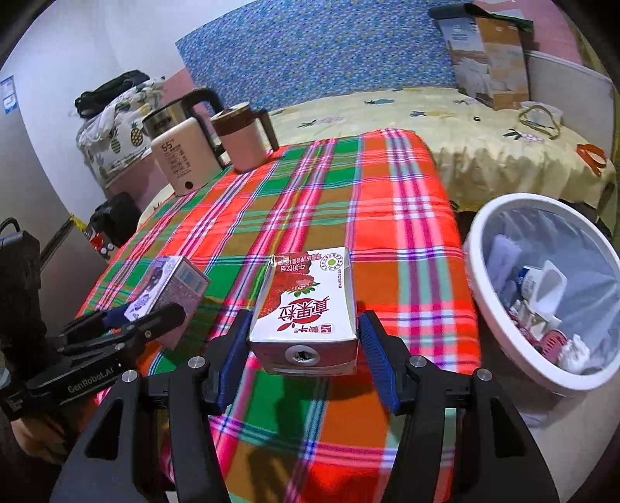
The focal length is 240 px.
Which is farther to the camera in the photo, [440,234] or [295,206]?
[295,206]

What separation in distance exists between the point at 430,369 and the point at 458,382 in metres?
0.013

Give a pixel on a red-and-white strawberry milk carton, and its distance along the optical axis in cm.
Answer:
[306,306], 11.5 cm

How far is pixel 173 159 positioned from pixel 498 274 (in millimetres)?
619

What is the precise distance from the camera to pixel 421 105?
2.681ft

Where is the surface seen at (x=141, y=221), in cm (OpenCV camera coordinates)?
(-65.4, -14.3, 80.1)

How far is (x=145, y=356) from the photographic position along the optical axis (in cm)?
19.5

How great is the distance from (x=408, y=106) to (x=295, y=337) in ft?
3.699

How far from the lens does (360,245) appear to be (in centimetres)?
22.2

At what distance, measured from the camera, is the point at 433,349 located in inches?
5.29

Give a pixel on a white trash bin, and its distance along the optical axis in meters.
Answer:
(488, 248), 0.219 meters

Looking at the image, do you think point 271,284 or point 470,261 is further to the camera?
point 470,261

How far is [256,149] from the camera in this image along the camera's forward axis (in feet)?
1.457

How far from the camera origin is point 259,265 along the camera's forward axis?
245 millimetres

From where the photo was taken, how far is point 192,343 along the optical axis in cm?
19.6

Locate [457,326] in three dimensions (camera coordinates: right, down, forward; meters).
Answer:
(0.110, 0.049, 0.138)

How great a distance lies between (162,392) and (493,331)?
19.9 centimetres

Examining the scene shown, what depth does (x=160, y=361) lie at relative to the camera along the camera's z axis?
0.188m

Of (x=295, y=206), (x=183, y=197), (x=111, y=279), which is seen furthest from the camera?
(x=183, y=197)
